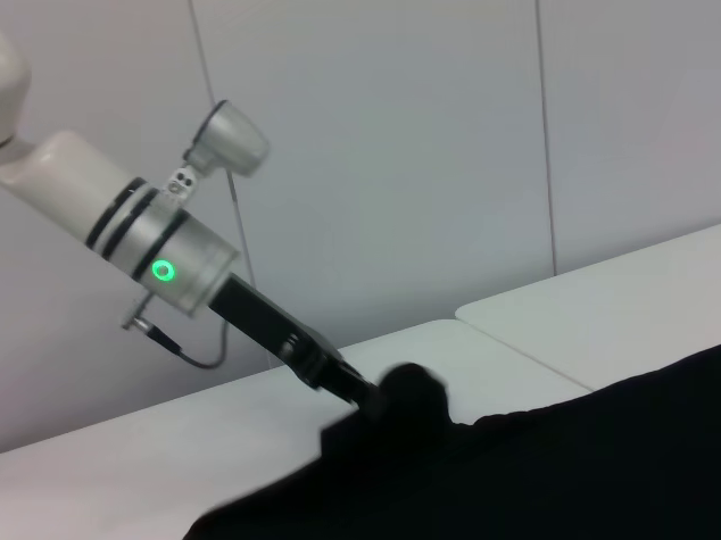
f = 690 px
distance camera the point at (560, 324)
75.6 cm

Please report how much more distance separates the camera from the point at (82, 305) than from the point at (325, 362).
25.0 cm

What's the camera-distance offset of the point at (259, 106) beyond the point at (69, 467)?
11.2 cm

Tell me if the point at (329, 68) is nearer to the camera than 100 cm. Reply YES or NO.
YES

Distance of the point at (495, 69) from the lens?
81.9 cm

